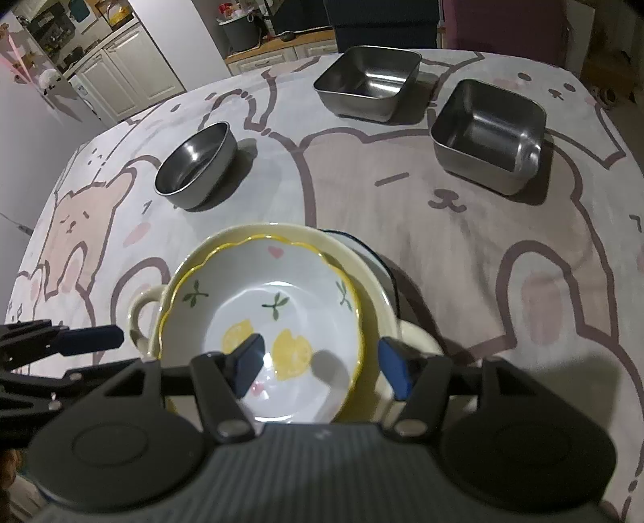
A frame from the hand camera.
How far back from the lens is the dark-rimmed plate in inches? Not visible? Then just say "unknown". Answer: 8.1 inches.
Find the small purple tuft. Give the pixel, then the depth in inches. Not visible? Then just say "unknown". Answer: unknown
